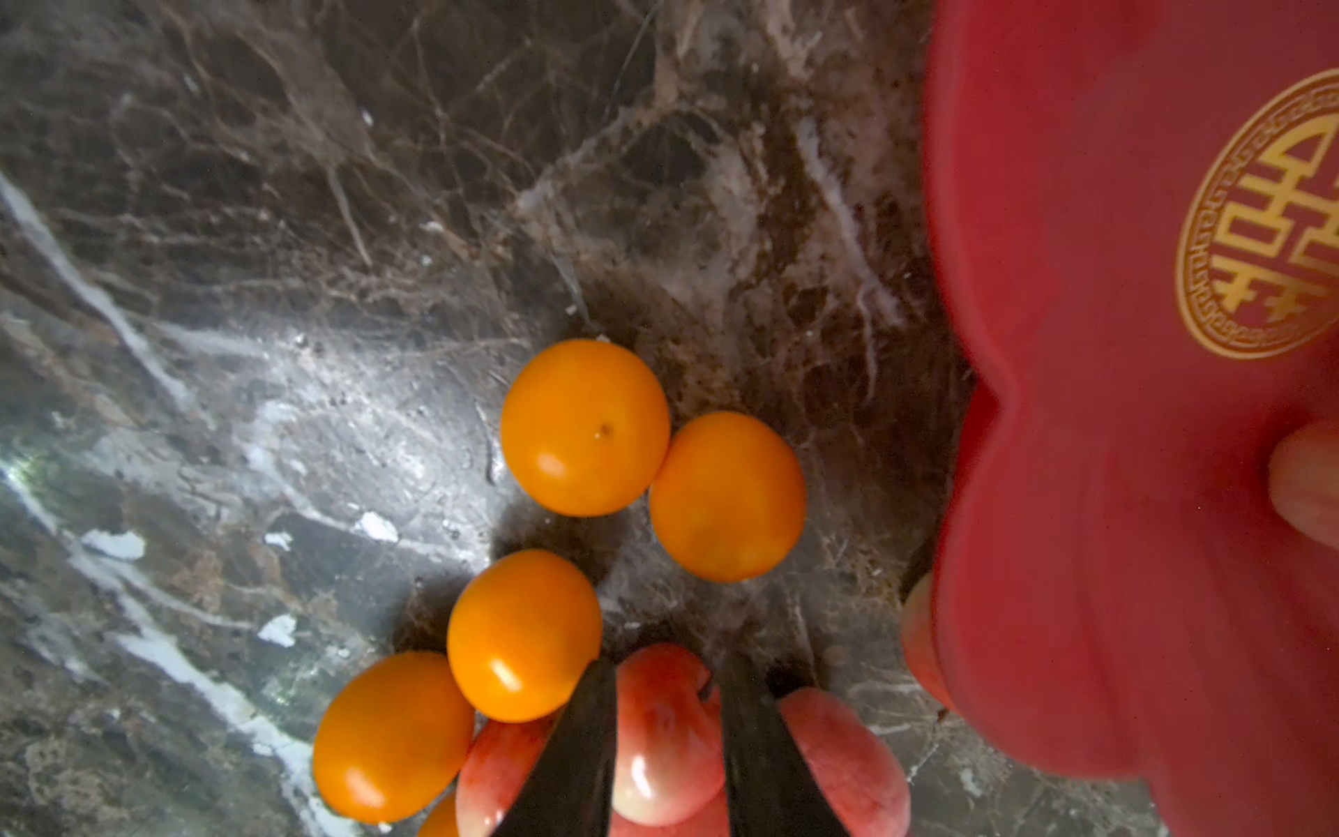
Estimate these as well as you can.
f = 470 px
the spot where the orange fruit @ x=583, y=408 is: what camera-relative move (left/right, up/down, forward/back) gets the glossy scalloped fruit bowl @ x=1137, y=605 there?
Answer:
left: 12.6 centimetres, up: 4.3 centimetres, back: 3.0 centimetres
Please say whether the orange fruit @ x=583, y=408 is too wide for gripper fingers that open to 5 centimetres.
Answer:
no
